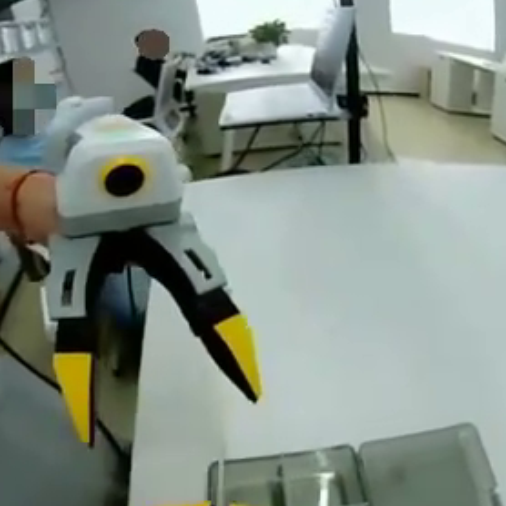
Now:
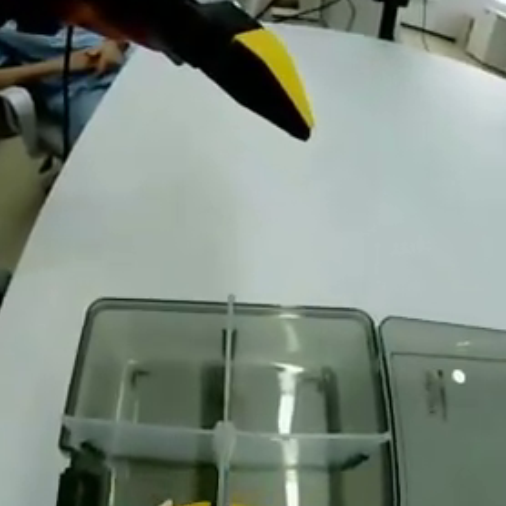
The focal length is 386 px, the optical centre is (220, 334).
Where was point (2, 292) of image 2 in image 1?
[128, 459]
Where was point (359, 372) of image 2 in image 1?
[352, 474]
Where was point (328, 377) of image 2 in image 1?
[339, 478]
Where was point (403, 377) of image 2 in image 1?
[375, 474]
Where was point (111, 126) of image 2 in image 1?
[165, 315]
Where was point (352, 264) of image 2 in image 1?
[346, 403]
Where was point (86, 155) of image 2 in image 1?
[154, 344]
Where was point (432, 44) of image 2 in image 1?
[399, 106]
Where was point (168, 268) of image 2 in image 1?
[235, 428]
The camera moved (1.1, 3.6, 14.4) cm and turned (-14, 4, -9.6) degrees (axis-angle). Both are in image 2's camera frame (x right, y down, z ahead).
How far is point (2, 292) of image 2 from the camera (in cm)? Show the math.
In image 1: (128, 459)
Lens distortion: too large to triangulate
Depth ≈ 21.5 cm
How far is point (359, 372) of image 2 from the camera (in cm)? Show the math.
In image 1: (352, 474)
Lens distortion: too large to triangulate
Depth ≈ 15.1 cm
